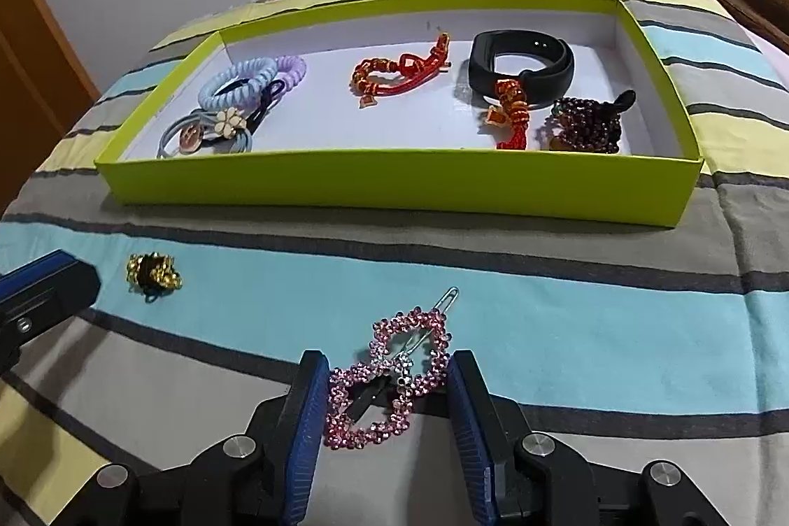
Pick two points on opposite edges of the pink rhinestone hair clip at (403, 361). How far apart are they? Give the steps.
Actual size ~ 5.5 cm
Opposite edges: (327, 445), (446, 315)
Size in pixels = sqrt((446 - 327)**2 + (445 - 315)**2) = 176 px
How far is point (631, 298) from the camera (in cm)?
12.6
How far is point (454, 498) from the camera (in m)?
0.104
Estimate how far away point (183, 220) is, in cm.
19.7
